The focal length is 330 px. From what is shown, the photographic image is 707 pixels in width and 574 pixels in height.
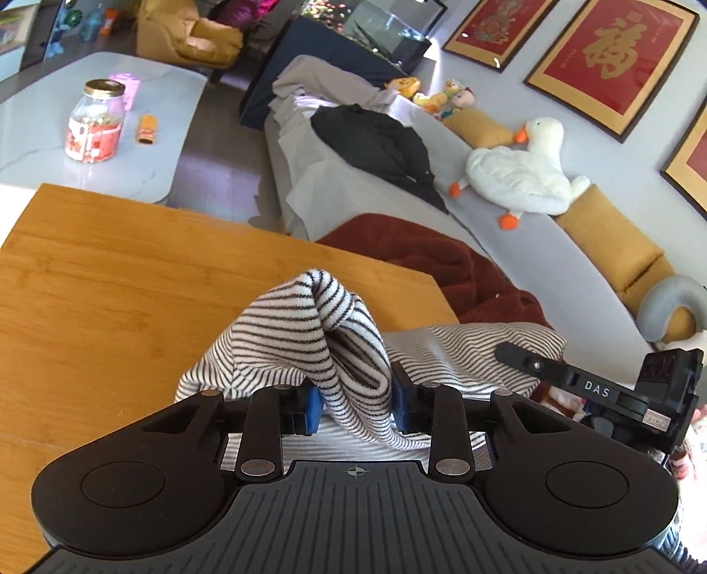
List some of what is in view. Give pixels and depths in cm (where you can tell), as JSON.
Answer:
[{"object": "white plush goose", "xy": [522, 170], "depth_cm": 107.2}, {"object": "glass jar", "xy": [95, 121]}, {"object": "black jacket", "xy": [380, 141], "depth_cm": 106.3}, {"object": "grey sofa", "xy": [524, 254], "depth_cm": 102.8}, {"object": "pale coffee table", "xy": [40, 150]}, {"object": "striped garment", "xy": [336, 327]}]

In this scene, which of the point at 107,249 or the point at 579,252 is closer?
the point at 107,249

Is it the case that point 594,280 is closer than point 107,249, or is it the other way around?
point 107,249

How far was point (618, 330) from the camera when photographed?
0.744 meters

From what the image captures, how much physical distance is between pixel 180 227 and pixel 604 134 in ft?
4.949

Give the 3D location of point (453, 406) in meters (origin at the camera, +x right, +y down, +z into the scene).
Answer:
(0.027, 0.032, 0.085)

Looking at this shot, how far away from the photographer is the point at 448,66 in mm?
1764

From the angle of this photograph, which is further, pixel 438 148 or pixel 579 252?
pixel 438 148

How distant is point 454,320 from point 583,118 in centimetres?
130.3

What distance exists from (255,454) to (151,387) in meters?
0.165

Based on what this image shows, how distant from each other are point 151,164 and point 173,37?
1512 mm

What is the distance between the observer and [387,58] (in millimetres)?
1964

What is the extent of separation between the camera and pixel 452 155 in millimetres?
1359

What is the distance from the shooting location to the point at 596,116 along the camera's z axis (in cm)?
97.7

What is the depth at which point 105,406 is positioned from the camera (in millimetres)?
154

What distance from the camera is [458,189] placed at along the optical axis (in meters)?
1.262

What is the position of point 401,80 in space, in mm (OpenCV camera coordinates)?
(321, -1455, 1928)

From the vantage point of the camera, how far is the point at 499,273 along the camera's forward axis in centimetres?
78.0
